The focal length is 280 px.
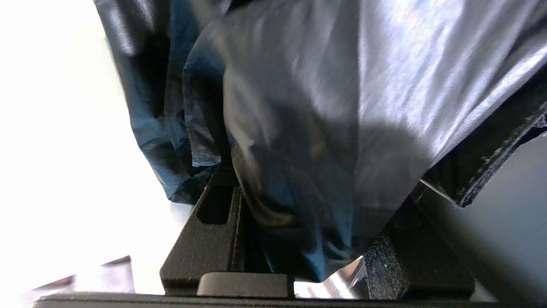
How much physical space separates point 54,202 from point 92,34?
167 mm

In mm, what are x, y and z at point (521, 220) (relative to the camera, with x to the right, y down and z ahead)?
(283, 75, 310)

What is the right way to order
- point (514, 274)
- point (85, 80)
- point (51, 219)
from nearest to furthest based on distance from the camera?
point (85, 80)
point (51, 219)
point (514, 274)

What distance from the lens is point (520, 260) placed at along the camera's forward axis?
0.315 metres

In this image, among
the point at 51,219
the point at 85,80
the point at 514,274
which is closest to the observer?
the point at 85,80

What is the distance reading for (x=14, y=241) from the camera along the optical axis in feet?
0.794

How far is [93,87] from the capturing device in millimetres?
207

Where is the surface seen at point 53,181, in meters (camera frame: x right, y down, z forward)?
(-0.196, 0.024, 0.244)

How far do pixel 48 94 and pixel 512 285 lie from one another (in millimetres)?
506

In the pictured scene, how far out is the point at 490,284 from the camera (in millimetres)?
340

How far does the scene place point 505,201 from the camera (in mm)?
321

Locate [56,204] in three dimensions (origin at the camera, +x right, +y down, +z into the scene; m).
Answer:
(-0.204, 0.047, 0.257)

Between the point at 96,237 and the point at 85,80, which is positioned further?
the point at 96,237

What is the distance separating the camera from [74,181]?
9.93 inches

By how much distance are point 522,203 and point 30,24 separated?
1.552ft

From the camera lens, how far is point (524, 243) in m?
0.310

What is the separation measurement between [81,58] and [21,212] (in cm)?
16.2

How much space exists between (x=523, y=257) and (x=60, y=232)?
49.1 centimetres

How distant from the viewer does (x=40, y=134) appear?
0.215 metres

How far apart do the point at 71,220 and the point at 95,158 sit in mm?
68

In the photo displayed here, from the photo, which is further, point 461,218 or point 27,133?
point 461,218

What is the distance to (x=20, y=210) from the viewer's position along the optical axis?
246 mm

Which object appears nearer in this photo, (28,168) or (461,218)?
(28,168)
